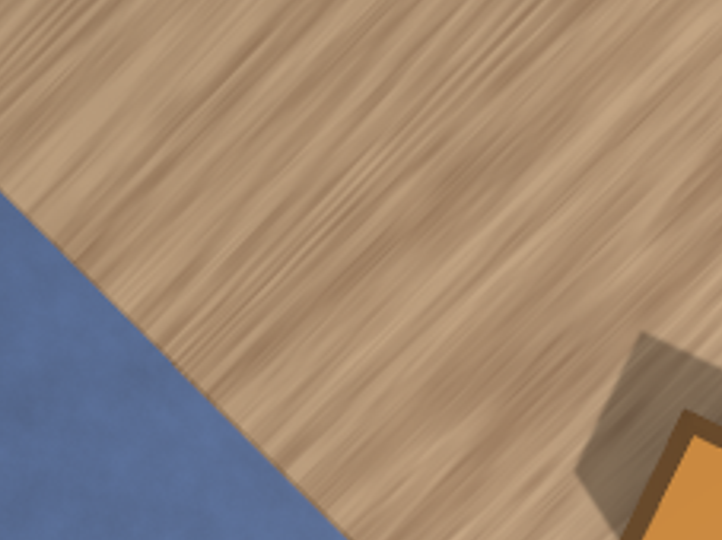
How far from the camera would you say pixel 163,408 is? Answer: Approx. 146.5 cm.
What is the depth value of pixel 109,166? Answer: Approx. 47.1 cm.
Is pixel 154,528 more in the foreground than pixel 71,246? Yes or no? Answer: No.
